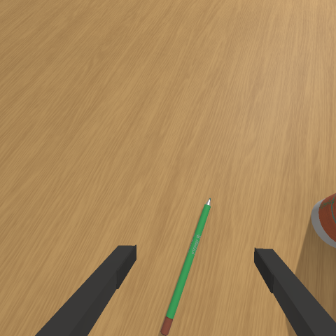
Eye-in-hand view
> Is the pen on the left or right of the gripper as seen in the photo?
left
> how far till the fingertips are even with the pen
0.056 m
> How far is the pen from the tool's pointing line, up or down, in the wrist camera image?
down: 0.044 m
